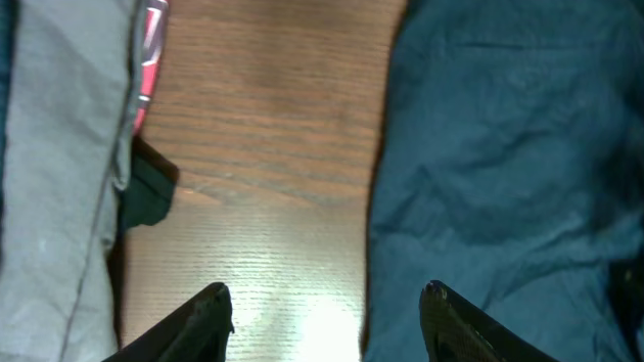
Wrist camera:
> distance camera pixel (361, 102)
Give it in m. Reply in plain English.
Pixel (361, 102) lies at roughly 0.272 meters from the camera.
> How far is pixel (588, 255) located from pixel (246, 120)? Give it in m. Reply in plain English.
The actual distance between pixel (588, 255) and pixel (246, 120) is close to 0.334 meters.
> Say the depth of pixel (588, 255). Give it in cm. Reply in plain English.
The camera sees pixel (588, 255) at a depth of 30.5 centimeters.
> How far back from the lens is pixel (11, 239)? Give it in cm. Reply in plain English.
In camera coordinates, pixel (11, 239) has a depth of 21.3 centimeters.
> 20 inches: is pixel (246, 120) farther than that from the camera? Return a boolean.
false
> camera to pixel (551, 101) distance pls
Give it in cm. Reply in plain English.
Seen from the camera, pixel (551, 101) lies at a depth of 29.0 centimeters.
